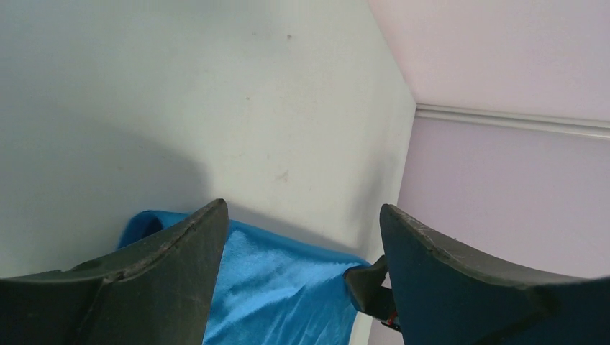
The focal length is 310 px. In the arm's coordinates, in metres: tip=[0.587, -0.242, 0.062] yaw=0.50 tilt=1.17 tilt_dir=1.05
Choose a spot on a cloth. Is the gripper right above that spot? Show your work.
Cloth: pixel (280, 300)
Where the gripper would land: (232, 194)
Gap right in the image: about 0.045 m
Gap up in the image: about -0.114 m
Image right, in the arm's axes = (cos(yaw), sin(yaw)) = (cos(0.50), sin(0.50)) = (0.878, 0.479)
Image up, in the arm's axes = (-sin(yaw), cos(yaw)) = (-0.479, 0.878)
Move = gap right * image right + gap up * image up = 0.045 * (0.878, 0.479) + (-0.114) * (-0.479, 0.878) = (0.094, -0.079) m
Target = tip + move = (0.587, -0.242) + (0.094, -0.079) = (0.681, -0.321) m
Length of the move = sqrt(0.094^2 + (-0.079)^2) = 0.123 m
Lined up (within 0.02 m)? 0.123 >= 0.02, so no
